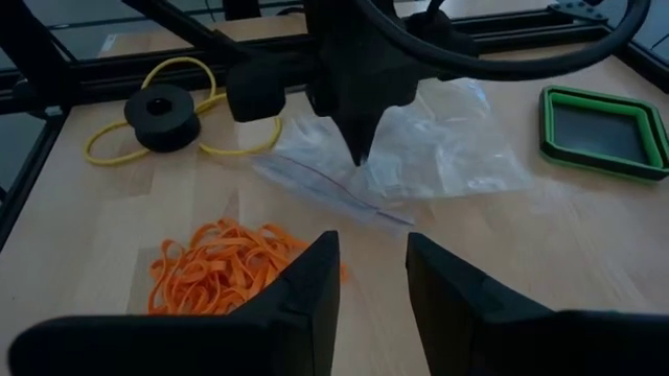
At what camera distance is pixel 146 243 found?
292mm

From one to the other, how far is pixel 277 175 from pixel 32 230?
224mm

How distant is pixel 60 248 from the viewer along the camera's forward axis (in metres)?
0.291

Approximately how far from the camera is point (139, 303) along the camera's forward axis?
0.259 meters

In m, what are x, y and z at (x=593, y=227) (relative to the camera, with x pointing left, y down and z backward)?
(-0.223, 0.033, -0.294)

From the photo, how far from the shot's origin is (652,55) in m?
0.432

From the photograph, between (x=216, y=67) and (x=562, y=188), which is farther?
(x=216, y=67)

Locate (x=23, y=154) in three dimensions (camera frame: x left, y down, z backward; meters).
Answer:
(0.340, -0.039, -0.366)

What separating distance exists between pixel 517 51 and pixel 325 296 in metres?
0.524

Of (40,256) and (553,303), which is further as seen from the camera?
(40,256)

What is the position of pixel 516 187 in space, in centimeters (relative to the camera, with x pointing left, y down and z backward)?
(-17.1, -0.2, -32.2)

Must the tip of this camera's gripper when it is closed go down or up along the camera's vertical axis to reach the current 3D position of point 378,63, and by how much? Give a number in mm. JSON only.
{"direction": "up", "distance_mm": 89}

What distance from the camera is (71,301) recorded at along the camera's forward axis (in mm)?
261

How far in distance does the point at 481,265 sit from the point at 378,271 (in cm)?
8.3

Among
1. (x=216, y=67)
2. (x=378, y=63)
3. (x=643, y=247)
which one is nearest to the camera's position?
(x=378, y=63)

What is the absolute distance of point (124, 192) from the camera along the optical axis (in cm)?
32.9

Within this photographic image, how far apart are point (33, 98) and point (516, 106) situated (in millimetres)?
567

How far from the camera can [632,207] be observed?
306mm

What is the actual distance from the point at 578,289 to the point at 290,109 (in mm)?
329

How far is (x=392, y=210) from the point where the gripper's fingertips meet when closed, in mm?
200

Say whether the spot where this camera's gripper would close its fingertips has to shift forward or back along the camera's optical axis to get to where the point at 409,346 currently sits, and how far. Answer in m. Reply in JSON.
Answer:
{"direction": "forward", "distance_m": 0.128}

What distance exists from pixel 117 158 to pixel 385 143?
284 millimetres

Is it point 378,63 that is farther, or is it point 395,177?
point 395,177

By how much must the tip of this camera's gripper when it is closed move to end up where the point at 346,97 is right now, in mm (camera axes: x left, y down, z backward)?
(4, -78, -110)

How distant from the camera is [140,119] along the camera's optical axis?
33.9 cm

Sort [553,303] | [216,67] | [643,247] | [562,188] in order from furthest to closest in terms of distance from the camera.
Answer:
[216,67], [562,188], [643,247], [553,303]

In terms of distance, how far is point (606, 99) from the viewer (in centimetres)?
38.0
